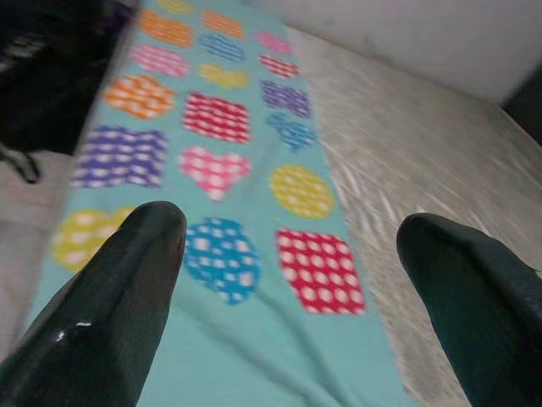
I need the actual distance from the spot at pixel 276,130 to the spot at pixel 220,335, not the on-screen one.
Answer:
approx 498 millimeters
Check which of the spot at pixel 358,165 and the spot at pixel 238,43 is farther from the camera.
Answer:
The spot at pixel 238,43 is farther.
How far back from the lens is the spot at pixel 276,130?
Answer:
787 millimeters or so.
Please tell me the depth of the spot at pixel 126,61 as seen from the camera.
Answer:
724 millimeters or so.
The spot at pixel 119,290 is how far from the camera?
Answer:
Roughly 61 millimeters.
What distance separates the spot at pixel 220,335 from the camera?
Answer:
That's 415 millimeters.
